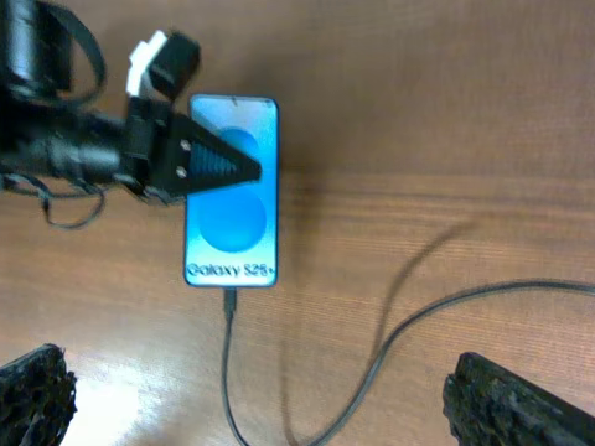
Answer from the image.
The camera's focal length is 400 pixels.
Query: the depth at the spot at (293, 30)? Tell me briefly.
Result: Its depth is about 16 in.
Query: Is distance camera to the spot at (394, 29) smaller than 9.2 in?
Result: No.
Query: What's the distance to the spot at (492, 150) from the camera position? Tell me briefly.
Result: Roughly 12 in.
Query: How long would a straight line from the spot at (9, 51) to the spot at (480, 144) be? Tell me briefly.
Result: Best guess: 13 in.
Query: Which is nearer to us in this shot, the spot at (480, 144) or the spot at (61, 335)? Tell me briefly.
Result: The spot at (480, 144) is closer.
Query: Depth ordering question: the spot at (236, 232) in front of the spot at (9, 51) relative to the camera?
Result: No.
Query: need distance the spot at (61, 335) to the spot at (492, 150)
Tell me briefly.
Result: 19 in
